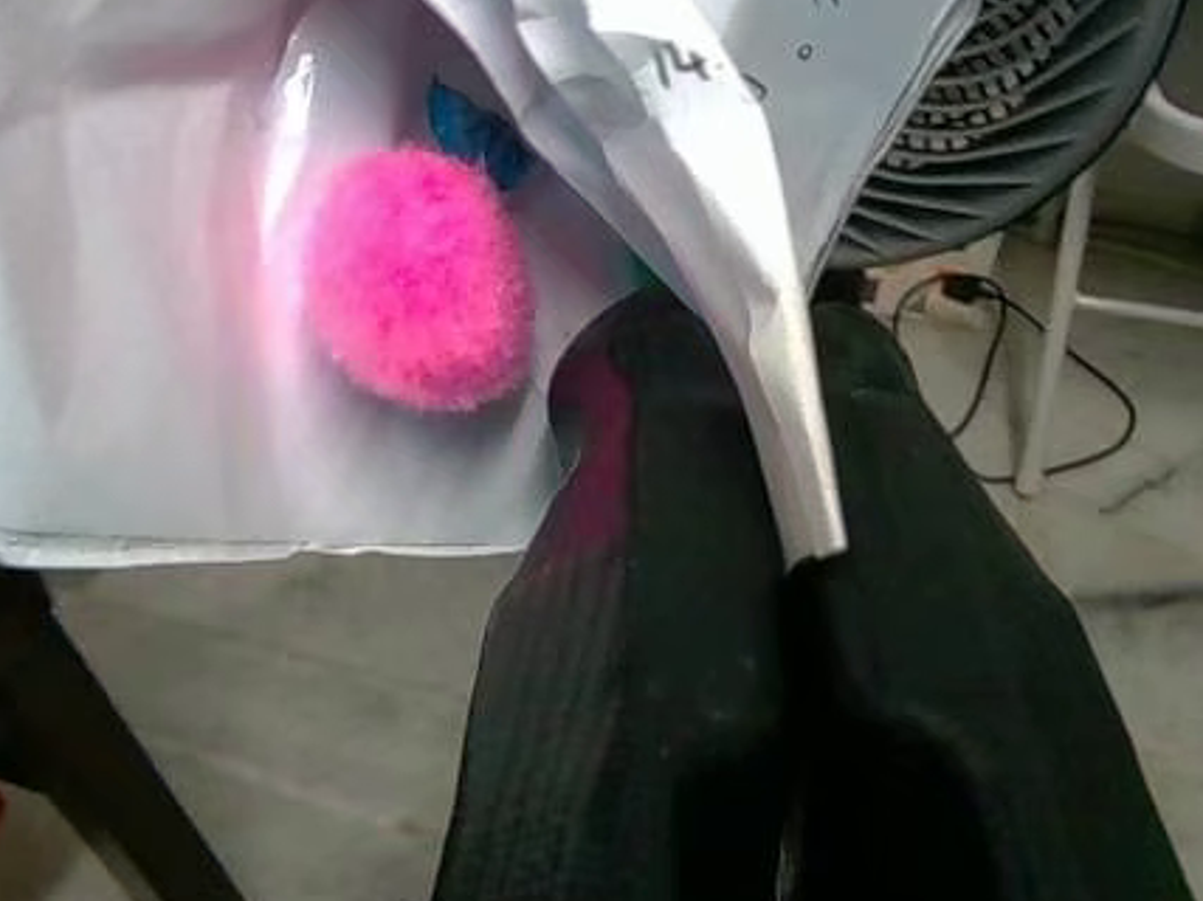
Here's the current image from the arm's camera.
> For a 0.37 inches opening, is the pink pompom at pixel (418,277) narrow enough? Format: JSON
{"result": false}
> Looking at this photo, what's the depth of the pink pompom at pixel (418,277)? Give it in inches. Format: JSON
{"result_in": 3.9}
